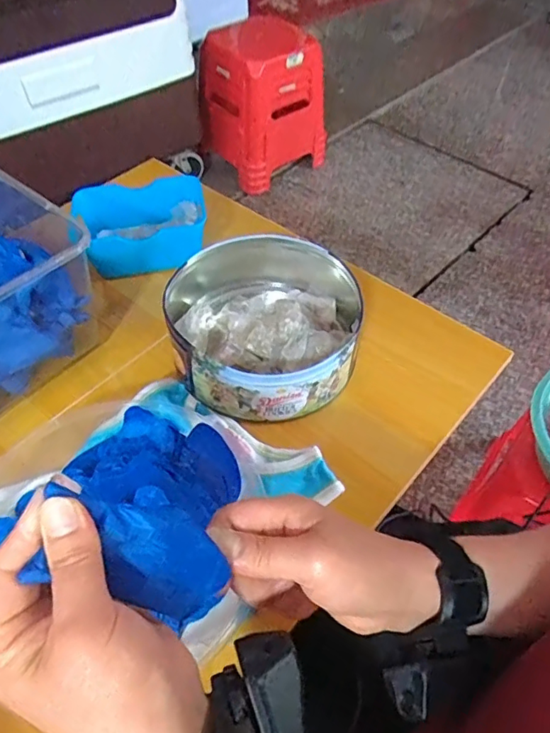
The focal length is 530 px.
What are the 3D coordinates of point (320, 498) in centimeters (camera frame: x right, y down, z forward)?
(3.9, 11.2, 45.2)

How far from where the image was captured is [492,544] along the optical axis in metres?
0.35

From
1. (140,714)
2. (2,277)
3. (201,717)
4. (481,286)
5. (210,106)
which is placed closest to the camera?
(140,714)

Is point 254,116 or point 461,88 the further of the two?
point 461,88

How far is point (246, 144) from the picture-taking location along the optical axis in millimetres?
1415

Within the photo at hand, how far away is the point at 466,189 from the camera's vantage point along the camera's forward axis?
1.48m

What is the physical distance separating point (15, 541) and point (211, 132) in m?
1.38

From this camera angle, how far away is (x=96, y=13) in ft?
3.45

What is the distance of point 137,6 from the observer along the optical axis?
1.08m

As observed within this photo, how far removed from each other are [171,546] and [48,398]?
31.3 cm

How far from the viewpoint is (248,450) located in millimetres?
474

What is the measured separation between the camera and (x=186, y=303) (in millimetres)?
580

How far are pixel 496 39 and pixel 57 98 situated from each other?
1.58m

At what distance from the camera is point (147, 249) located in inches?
22.96

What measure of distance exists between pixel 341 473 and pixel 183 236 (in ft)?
0.99

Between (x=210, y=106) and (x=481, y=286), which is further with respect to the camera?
(x=210, y=106)

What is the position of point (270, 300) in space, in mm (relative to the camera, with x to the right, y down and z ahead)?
(-5, -69, 557)

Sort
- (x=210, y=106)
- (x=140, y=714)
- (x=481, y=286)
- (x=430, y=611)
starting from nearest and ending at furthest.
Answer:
1. (x=140, y=714)
2. (x=430, y=611)
3. (x=481, y=286)
4. (x=210, y=106)

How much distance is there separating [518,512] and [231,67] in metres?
1.17

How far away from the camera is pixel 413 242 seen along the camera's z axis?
137.1 cm

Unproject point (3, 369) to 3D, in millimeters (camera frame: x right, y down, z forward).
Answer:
(-252, 3, 494)

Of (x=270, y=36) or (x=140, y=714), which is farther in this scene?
(x=270, y=36)

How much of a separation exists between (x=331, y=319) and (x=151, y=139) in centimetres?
99.2
